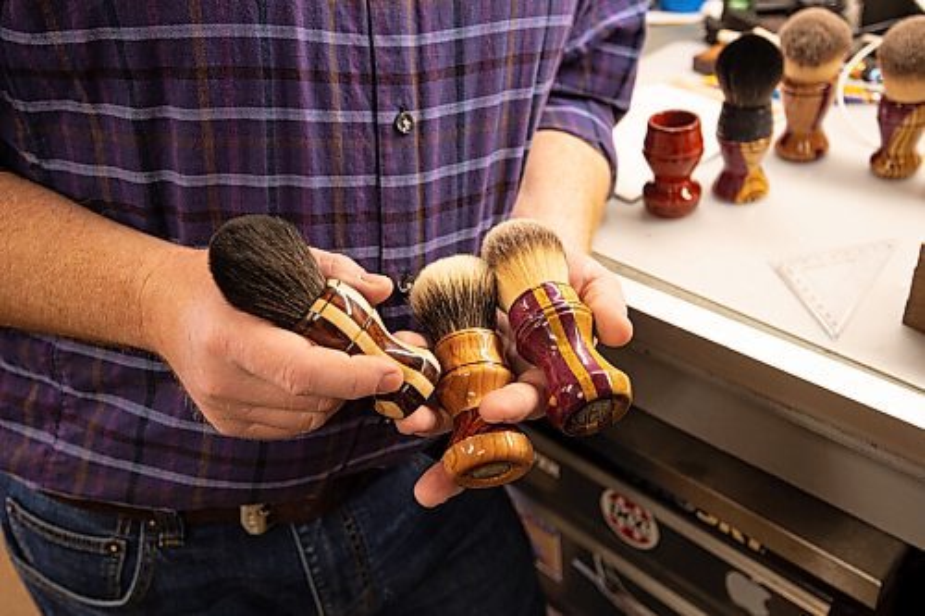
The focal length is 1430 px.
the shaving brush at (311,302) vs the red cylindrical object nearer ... the shaving brush
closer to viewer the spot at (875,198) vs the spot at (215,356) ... the spot at (215,356)
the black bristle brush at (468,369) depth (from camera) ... 705 millimeters
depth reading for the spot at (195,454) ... 800 millimeters
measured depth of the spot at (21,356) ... 805 millimeters
